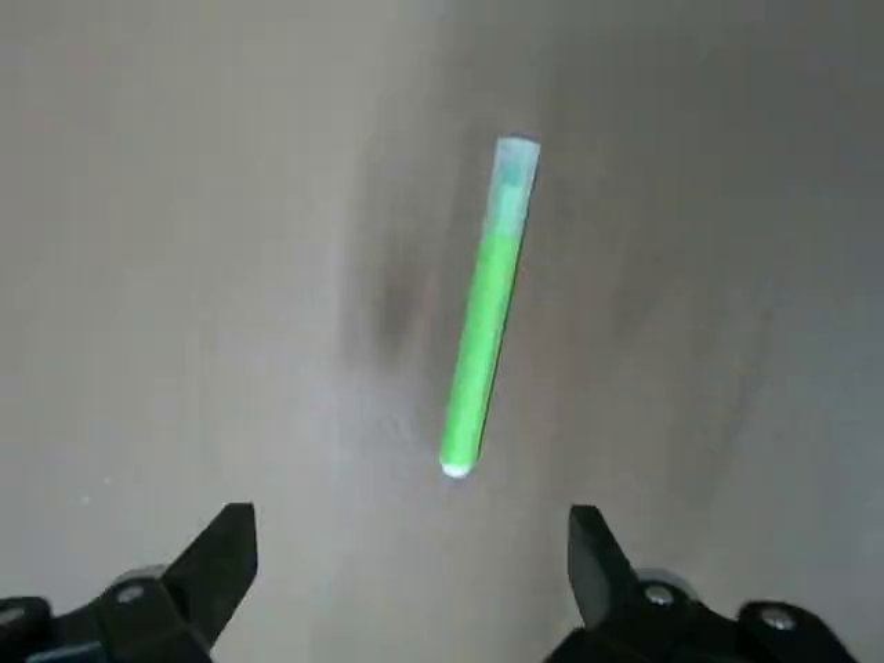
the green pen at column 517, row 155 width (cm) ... 1.6
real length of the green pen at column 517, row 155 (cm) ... 13.3
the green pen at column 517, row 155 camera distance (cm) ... 19.1
